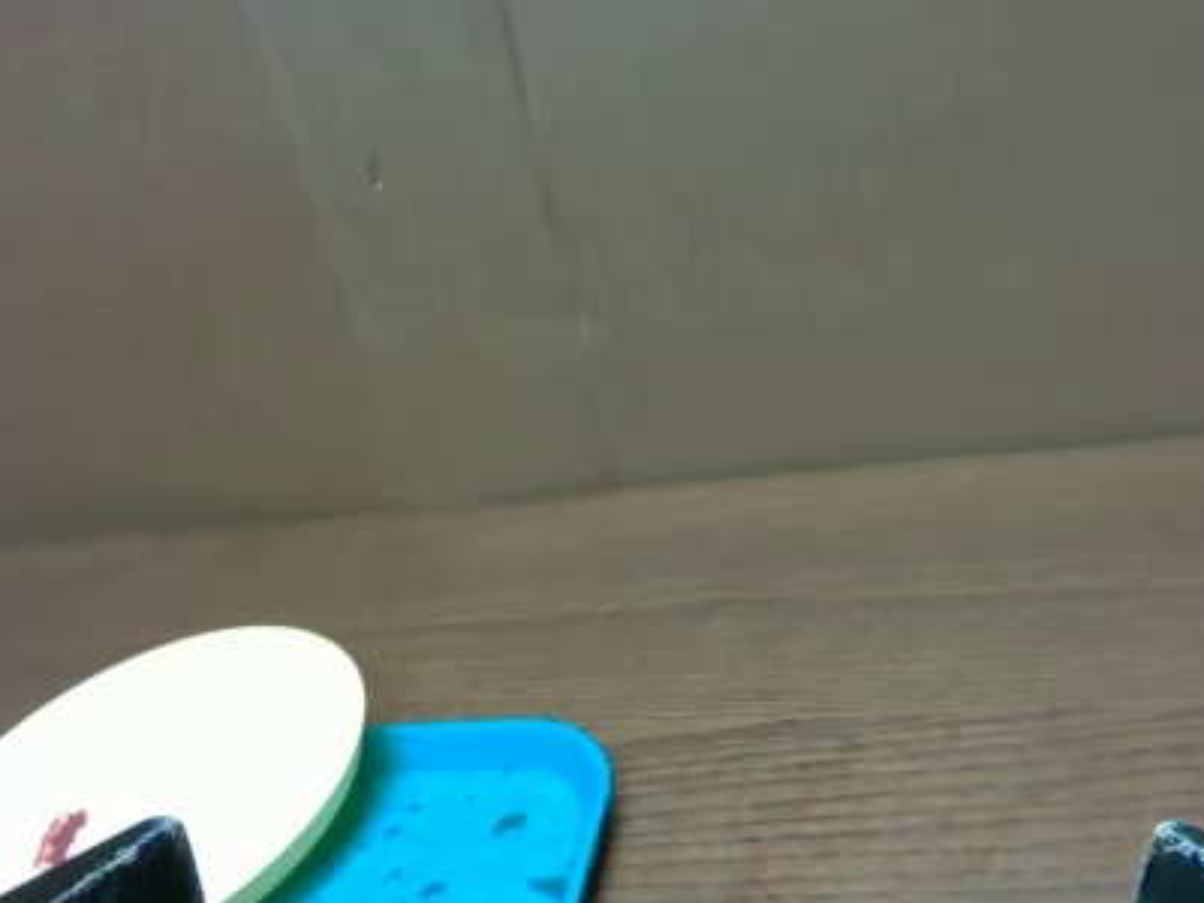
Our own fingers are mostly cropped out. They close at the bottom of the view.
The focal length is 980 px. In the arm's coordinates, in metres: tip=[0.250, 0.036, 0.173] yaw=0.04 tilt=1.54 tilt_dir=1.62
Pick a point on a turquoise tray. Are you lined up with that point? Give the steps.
Turquoise tray: pixel (498, 829)
Going straight down, the gripper lands: below the picture
Gap right in the picture ≈ -0.098 m
Gap up in the picture ≈ 0.211 m
Picture right, in the arm's axes = (cos(yaw), sin(yaw)) = (cos(0.04), sin(0.04)) = (0.999, 0.040)
Picture up, in the arm's axes = (-sin(yaw), cos(yaw)) = (-0.040, 0.999)
Move = gap right · picture right + gap up · picture up = -0.098 · (0.999, 0.040) + 0.211 · (-0.040, 0.999) = (-0.106, 0.207) m
New position = tip + move = (0.250, 0.036) + (-0.106, 0.207) = (0.144, 0.243) m
Length of the move = √((-0.106)² + 0.207²) = 0.233 m
Lined up (within 0.02 m)? 0.233 ≥ 0.02, so no
